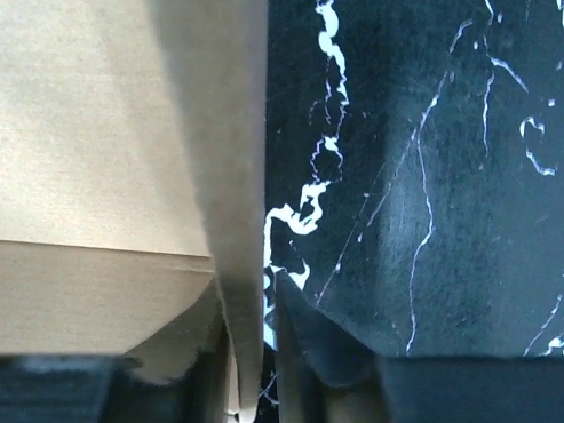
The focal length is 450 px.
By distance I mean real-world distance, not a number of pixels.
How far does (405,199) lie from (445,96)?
0.040 meters

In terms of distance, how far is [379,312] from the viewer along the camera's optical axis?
7.25 inches

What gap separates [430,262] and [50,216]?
0.158 metres

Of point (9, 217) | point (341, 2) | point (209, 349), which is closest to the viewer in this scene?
point (209, 349)

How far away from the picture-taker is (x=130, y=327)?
0.188 meters

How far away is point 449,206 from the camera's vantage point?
6.88 inches

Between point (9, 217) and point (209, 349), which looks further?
point (9, 217)

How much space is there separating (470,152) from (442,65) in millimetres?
34

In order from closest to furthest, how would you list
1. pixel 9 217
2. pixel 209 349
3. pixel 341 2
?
pixel 209 349 → pixel 341 2 → pixel 9 217

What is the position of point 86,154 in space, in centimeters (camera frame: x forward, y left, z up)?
(17.7, 7.9, 2.3)

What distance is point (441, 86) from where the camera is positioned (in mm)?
167

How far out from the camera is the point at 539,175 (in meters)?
0.170

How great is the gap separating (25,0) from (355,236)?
0.155m

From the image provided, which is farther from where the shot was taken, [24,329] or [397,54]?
[24,329]

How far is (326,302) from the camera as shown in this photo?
18.5 centimetres

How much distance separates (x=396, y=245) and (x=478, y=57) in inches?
2.93

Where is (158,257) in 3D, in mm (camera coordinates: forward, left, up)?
(186, 52, -20)

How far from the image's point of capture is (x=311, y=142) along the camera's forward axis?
0.174 meters

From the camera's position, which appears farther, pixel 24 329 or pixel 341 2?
pixel 24 329

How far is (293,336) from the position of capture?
0.091 metres

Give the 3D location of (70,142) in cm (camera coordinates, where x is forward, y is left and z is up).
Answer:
(17.6, 8.5, 2.8)

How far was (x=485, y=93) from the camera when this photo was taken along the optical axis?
167mm

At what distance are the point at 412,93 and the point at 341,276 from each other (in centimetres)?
7.5
